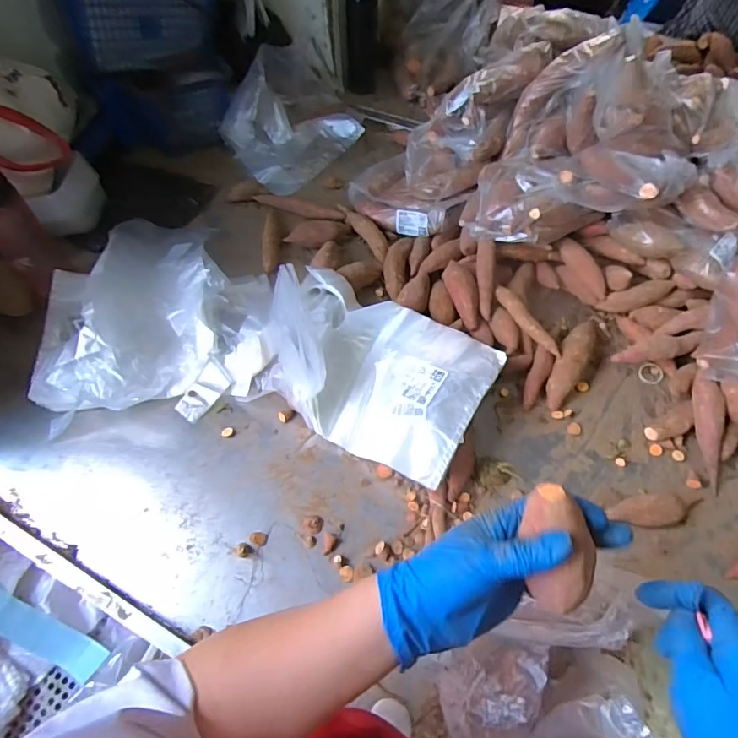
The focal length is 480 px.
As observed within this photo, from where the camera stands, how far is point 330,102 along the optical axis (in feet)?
3.30

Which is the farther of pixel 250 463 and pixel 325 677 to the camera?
pixel 250 463

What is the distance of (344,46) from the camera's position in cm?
98.6

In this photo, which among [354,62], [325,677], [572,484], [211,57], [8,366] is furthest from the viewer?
[354,62]

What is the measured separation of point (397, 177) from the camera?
838 mm

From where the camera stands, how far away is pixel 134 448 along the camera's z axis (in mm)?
619

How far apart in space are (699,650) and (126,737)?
336 mm

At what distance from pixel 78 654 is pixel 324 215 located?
91.4 centimetres

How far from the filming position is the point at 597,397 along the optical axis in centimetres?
66.2

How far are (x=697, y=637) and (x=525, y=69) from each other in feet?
2.38

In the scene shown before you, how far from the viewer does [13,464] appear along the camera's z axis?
60.9 centimetres

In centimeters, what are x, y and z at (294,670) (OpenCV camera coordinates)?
(-4.8, 19.2, 30.7)

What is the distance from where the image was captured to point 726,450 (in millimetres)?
596

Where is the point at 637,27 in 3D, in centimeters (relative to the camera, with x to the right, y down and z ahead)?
(39.9, -50.7, 71.2)

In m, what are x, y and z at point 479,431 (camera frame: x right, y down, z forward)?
(0.146, 0.083, 0.636)

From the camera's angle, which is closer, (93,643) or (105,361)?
(105,361)

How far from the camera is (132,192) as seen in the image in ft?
2.77

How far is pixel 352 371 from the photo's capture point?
0.65 m

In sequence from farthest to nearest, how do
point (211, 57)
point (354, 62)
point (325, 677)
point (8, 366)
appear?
point (354, 62), point (211, 57), point (8, 366), point (325, 677)

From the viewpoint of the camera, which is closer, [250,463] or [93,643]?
[250,463]

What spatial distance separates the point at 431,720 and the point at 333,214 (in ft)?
2.40

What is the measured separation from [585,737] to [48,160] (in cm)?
94.1

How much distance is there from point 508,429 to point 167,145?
78.8 cm
